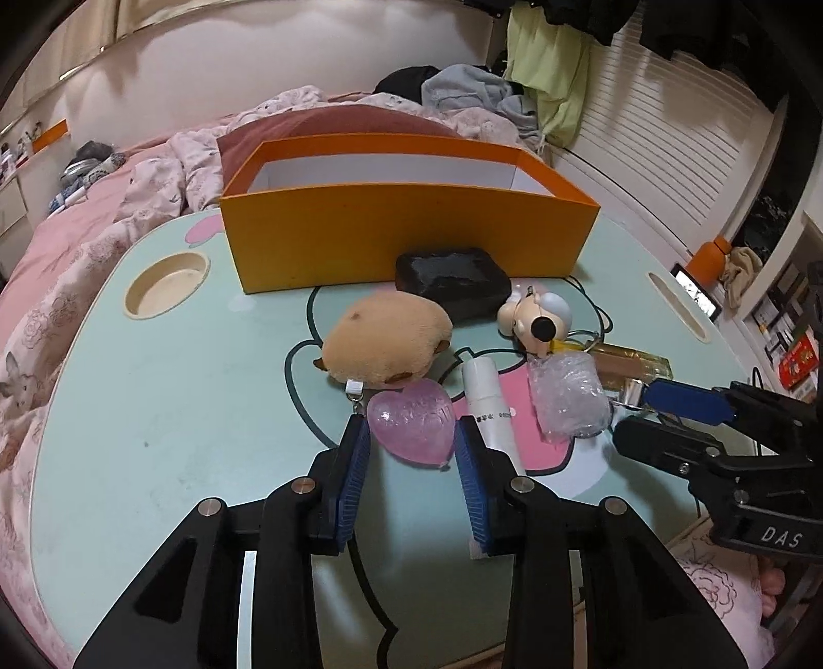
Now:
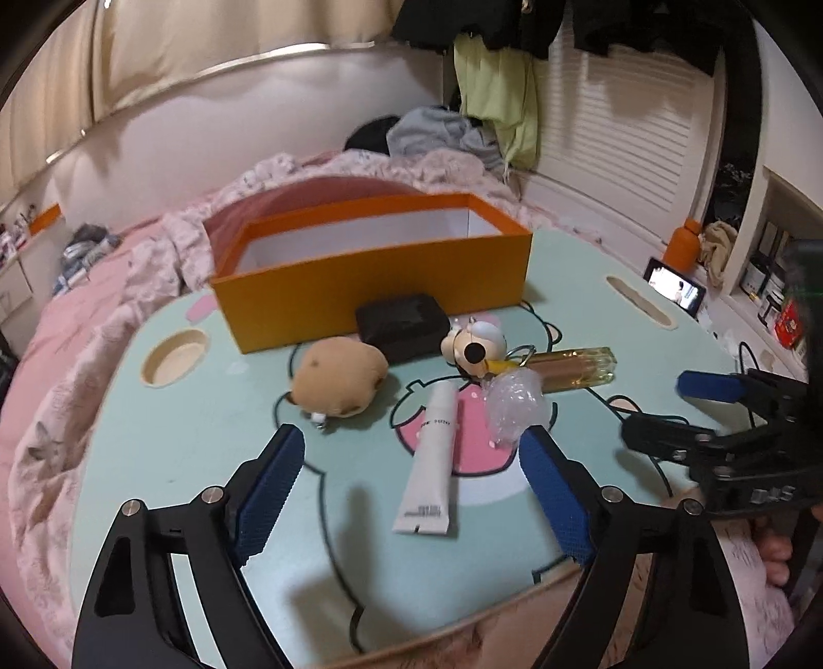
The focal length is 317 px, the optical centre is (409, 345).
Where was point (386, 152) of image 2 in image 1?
[419, 101]
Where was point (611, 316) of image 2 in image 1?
[654, 315]
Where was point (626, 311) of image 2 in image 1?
[666, 314]
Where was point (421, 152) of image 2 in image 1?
[455, 108]
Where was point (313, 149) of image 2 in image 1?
[341, 88]
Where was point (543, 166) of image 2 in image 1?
[580, 148]
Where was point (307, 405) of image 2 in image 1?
[340, 369]
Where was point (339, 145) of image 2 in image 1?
[369, 87]
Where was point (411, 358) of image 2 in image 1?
[462, 322]
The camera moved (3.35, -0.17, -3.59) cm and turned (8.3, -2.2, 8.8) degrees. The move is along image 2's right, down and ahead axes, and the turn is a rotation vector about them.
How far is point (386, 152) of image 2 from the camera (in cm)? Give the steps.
Match in image 1: (419, 101)
Lens distortion: too large to triangulate
Depth by eye ~ 104.7 cm
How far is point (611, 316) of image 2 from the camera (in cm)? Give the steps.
Match in image 1: (654, 315)
Lens distortion: too large to triangulate
Depth by eye ~ 24.8 cm
